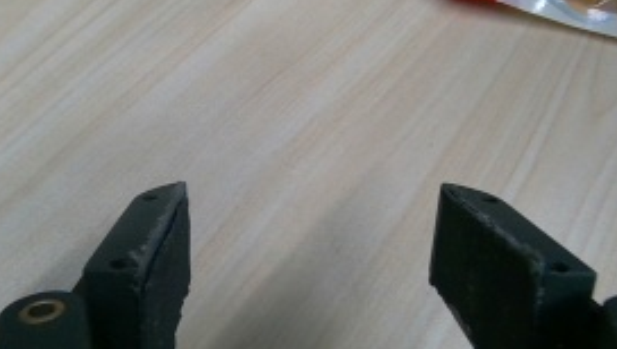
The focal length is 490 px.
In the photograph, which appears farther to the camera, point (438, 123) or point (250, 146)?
point (438, 123)

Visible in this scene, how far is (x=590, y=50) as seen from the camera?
200 mm

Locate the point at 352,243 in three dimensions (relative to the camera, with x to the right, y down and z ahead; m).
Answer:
(0.012, 0.020, 0.141)

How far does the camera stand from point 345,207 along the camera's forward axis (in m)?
0.146

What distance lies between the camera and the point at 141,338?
0.218 ft

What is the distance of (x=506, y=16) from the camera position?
0.648 ft

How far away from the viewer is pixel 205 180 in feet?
0.456

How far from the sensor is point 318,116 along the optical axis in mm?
157

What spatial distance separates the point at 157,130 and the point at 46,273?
1.96 inches

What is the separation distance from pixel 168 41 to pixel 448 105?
3.74 inches

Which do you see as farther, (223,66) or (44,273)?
(223,66)

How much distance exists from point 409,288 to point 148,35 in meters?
0.112

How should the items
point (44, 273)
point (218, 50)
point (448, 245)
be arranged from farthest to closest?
point (218, 50), point (44, 273), point (448, 245)

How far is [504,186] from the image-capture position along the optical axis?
0.533 ft

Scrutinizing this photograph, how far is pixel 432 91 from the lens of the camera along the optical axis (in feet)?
0.566

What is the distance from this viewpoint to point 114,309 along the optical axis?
65mm

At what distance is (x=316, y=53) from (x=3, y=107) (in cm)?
9.8

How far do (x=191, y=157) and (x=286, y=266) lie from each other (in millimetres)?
42

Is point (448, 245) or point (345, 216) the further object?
point (345, 216)

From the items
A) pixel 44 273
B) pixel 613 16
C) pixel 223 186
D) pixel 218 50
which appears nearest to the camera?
pixel 44 273

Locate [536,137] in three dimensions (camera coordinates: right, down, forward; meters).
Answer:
(0.077, -0.013, 0.174)

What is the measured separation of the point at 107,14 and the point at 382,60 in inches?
3.64

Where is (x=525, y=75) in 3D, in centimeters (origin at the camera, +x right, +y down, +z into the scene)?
(7.8, -3.6, 18.6)
